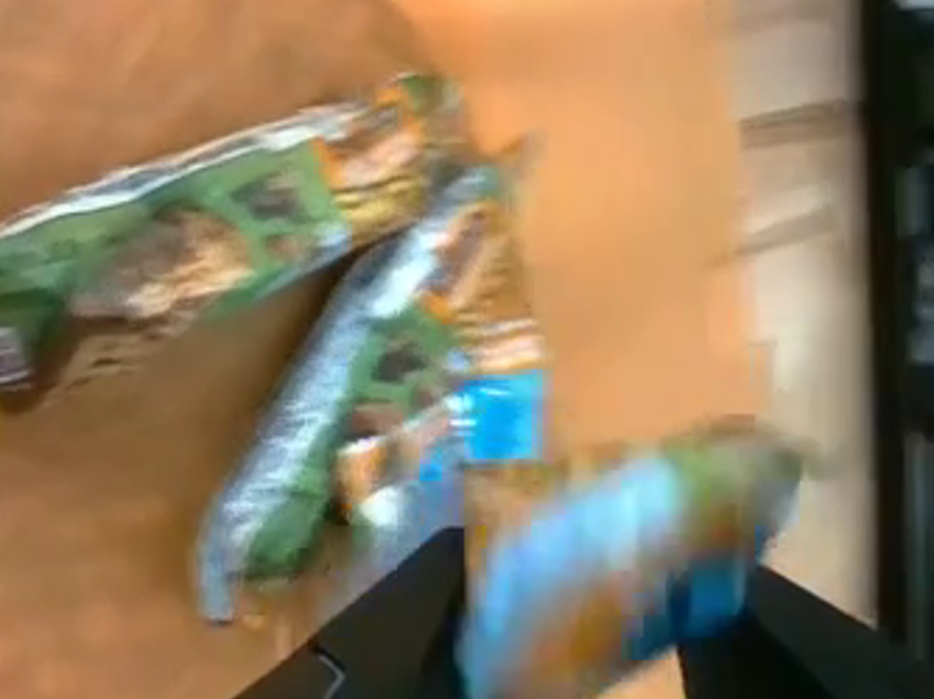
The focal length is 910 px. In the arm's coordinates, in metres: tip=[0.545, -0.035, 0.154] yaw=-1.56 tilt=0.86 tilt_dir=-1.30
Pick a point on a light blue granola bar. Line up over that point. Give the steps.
Light blue granola bar: pixel (613, 571)
Spot straight below the gripper: (113, 448)
Offset right in the picture ≈ -0.018 m (measured parallel to the ground, though from here the point appears right of the landing spot)
Offset up in the picture ≈ 0.008 m (measured parallel to the ground, though from here the point appears below the landing spot)
Picture right, in the arm's axes = (cos(yaw), sin(yaw)) = (cos(-1.56), sin(-1.56)) = (0.011, -1.000)
Picture up, in the arm's axes = (-sin(yaw), cos(yaw)) = (1.000, 0.011)
Move = offset right × picture right + offset up × picture up = -0.018 × (0.011, -1.000) + 0.008 × (1.000, 0.011) = (0.008, 0.018) m
Target = tip + move = (0.545, -0.035) + (0.008, 0.018) = (0.553, -0.017) m
Distance to move = √(0.008² + 0.018²) = 0.01970 m
Lined up to begin with (within 0.02 m)? 0.01970 < 0.02, so yes
